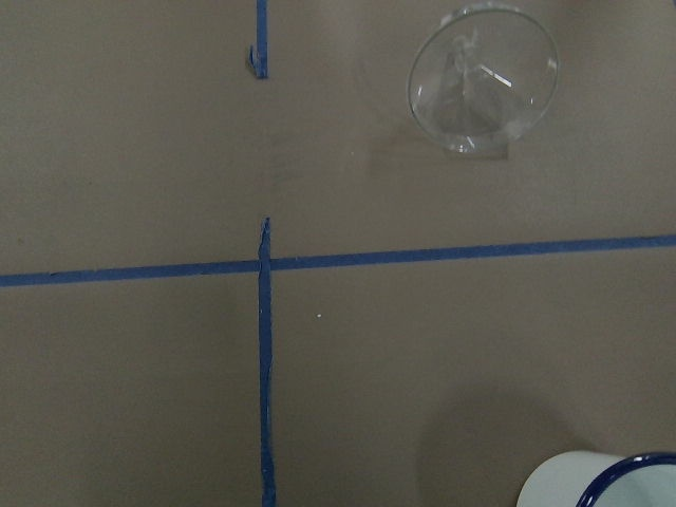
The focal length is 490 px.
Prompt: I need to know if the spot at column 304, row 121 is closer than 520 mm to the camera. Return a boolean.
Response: True

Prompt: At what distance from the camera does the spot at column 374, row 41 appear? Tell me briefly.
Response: Around 408 mm.

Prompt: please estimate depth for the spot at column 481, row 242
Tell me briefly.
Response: 360 mm.

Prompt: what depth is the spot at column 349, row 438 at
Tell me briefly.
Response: I'd estimate 328 mm.

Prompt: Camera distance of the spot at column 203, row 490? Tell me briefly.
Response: About 322 mm from the camera.

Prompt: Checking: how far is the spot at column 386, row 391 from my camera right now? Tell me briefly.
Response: Roughly 335 mm.

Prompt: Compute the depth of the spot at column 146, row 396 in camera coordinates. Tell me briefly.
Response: Approximately 338 mm.

